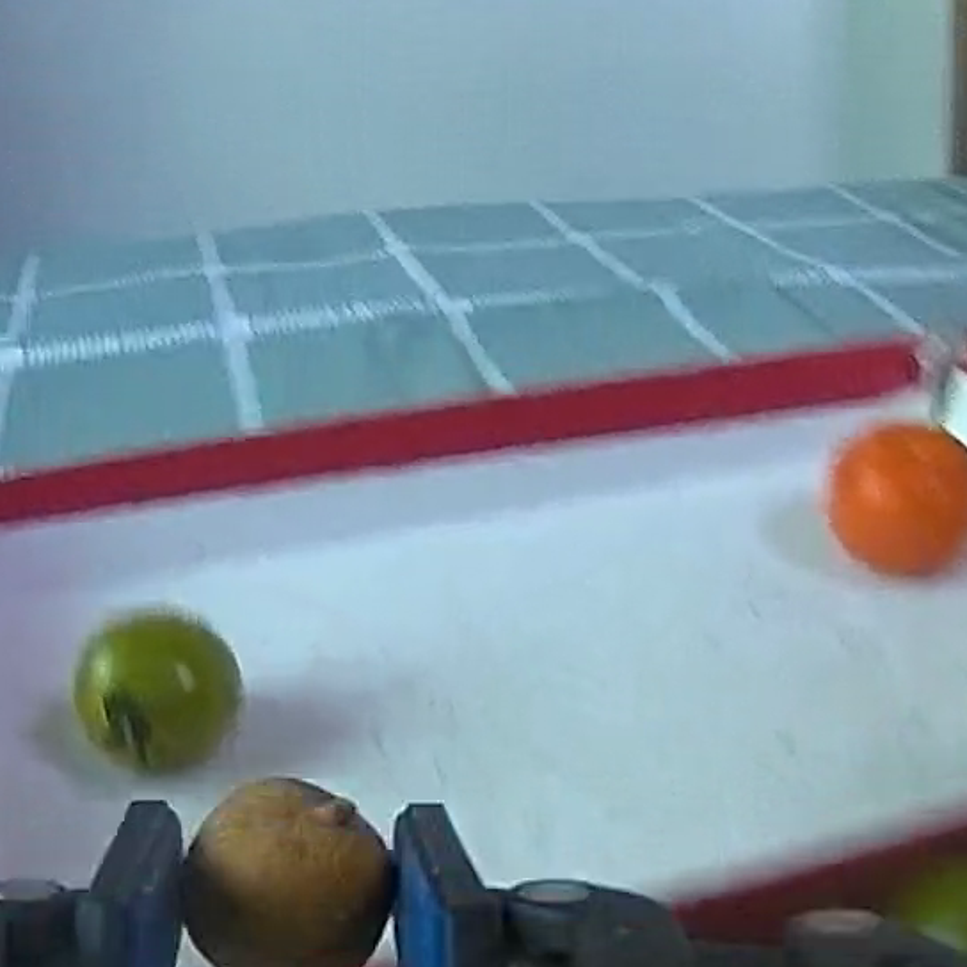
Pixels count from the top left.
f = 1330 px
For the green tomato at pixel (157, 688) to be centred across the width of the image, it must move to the right.
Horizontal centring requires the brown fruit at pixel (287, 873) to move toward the right.
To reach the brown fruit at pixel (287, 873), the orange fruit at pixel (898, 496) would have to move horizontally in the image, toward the left.
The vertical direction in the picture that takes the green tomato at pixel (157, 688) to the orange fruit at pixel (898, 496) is up.
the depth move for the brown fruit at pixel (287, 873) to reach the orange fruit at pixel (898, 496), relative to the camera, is farther
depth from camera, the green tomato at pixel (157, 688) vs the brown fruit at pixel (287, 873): farther
